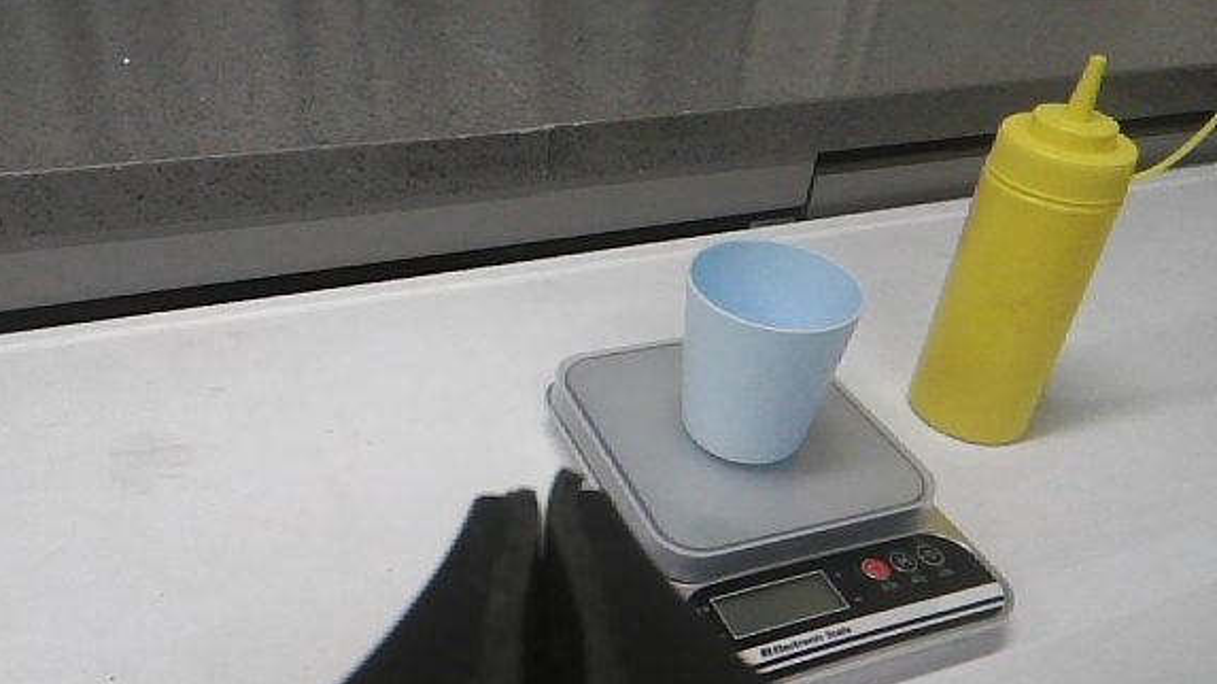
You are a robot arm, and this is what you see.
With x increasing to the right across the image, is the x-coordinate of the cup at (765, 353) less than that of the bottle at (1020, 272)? yes
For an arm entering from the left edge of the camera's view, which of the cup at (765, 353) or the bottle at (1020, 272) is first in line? the cup
